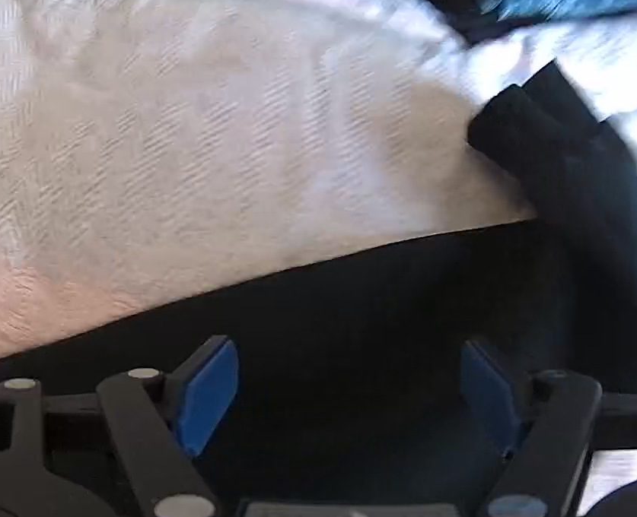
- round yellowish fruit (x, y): No round yellowish fruit in this image.
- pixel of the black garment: (362, 318)
